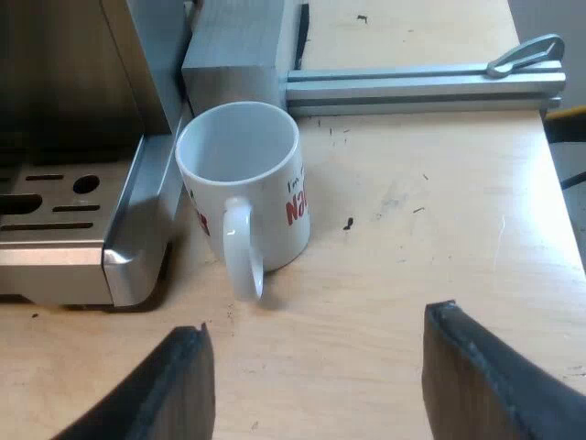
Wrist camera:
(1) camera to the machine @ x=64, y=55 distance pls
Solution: 38.6cm
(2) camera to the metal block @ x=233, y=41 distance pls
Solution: 46.1cm
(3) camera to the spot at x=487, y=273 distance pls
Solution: 39.2cm
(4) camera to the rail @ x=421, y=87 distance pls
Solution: 48.3cm
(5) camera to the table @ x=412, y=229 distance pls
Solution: 42.3cm
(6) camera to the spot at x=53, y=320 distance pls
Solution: 40.1cm
